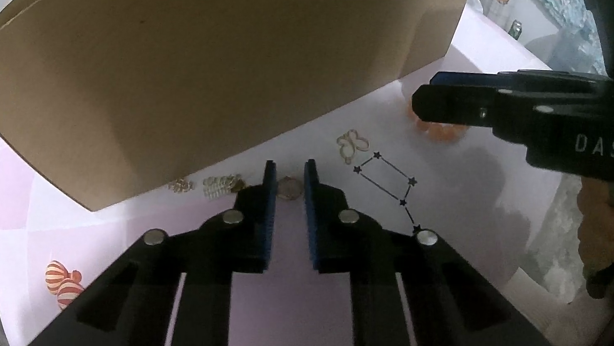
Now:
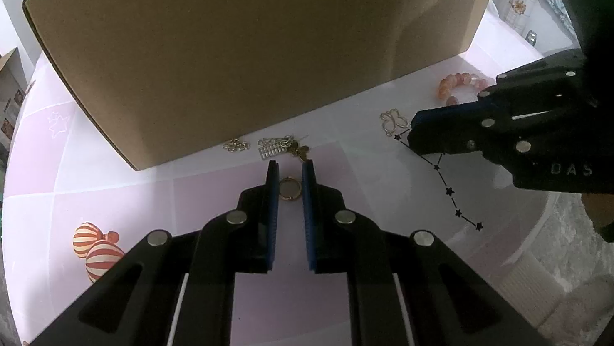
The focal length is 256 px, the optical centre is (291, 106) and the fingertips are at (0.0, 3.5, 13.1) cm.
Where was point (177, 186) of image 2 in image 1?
[129, 227]
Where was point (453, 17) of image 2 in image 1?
[430, 16]
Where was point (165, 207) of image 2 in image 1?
[119, 247]
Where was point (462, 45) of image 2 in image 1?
[440, 48]
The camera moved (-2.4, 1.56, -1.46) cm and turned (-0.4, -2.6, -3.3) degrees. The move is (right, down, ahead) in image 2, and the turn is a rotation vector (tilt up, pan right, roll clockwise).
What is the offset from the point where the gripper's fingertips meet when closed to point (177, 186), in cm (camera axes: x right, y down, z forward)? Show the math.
In image 1: (129, 227)
Lens distortion: too large to triangulate
Estimated depth ≈ 12.4 cm
Right of the camera ≈ -6.1 cm
Down from the camera ≈ 4.3 cm
Offset = (right, down, depth) − fingertips = (-6.1, 4.3, 12.4) − (0.0, 3.5, 13.1) = (-6.1, 0.8, -0.7) cm
Would the fingertips close on that exact spot? no
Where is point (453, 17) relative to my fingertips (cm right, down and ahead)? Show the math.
In image 1: (430, 16)
Lens distortion: too large to triangulate
Estimated depth ≈ 15.3 cm
Right of the camera ≈ 11.9 cm
Down from the camera ≈ -6.6 cm
Offset = (right, down, depth) − fingertips = (11.9, -6.6, 15.3) − (0.0, 3.5, 13.1) = (11.9, -10.1, 2.2) cm
Would the fingertips close on that exact spot? no
